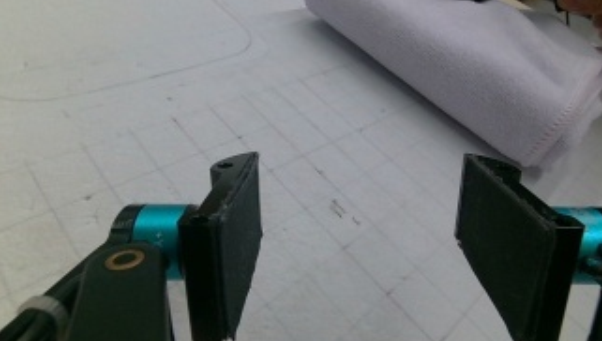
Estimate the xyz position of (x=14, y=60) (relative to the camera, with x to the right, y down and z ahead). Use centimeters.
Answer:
(-13.1, -5.0, 19.1)

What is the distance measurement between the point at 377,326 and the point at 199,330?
0.085m

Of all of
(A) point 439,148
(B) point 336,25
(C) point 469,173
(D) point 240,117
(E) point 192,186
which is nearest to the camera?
(C) point 469,173

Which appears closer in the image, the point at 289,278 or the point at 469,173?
the point at 469,173

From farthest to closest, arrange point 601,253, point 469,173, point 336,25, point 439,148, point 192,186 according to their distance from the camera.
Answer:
point 336,25 > point 439,148 > point 192,186 > point 469,173 > point 601,253

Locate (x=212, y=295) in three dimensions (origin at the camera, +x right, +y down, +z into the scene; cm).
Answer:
(-1.5, 2.2, 7.3)

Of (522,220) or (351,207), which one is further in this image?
(351,207)

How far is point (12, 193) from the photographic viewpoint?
146mm

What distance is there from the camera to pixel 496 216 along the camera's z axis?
84 mm

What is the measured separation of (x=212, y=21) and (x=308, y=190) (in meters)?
0.141

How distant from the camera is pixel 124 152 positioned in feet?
0.556

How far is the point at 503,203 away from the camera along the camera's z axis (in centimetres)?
8.1

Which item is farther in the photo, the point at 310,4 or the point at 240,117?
the point at 310,4

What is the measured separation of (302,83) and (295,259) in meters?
0.116

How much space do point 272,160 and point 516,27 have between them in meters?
0.185

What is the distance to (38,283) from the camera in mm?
127

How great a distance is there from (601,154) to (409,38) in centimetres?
15.5

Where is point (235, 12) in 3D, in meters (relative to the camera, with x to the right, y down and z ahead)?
(-0.043, -0.106, 0.272)

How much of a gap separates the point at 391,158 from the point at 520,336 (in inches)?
5.42

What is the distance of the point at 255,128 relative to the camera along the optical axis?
0.198 m

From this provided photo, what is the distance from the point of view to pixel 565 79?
21.2 centimetres

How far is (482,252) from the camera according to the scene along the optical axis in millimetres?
90

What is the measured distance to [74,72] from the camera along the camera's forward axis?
0.642ft
